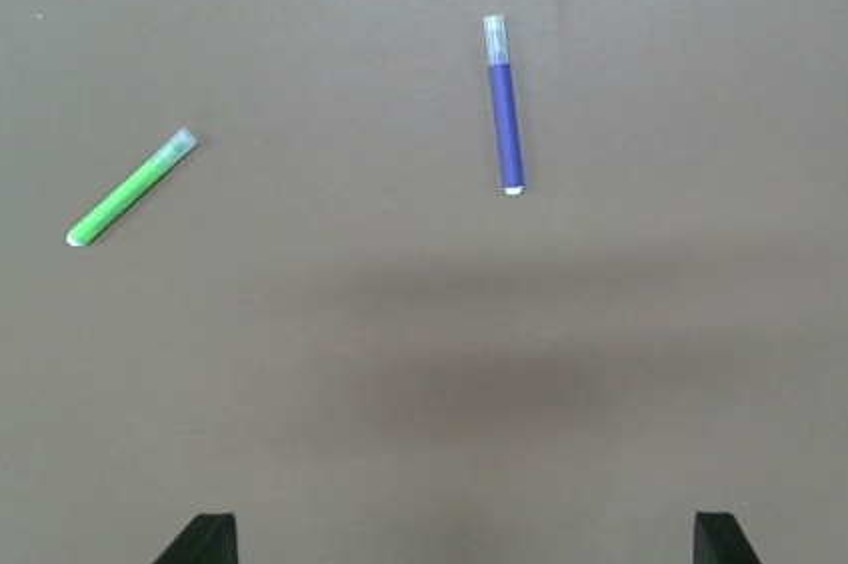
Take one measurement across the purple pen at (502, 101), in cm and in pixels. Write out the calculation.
Actual size ≈ 13.0 cm
Opposite edges: (492, 17), (514, 194)
Size in pixels = √((514 - 492)² + (194 - 17)²) = 178 px
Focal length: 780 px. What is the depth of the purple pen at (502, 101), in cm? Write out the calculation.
Distance from the camera = focal length · actual size / size in pixels = 780 · 13.0 / 178 = 57.0 cm
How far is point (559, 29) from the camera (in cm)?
56.5
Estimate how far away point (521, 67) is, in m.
0.57
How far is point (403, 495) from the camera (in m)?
0.65
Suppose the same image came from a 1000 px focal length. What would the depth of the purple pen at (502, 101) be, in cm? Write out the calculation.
Distance from the camera = focal length · actual size / size in pixels = 1000 · 13.0 / 178 = 73.0 cm
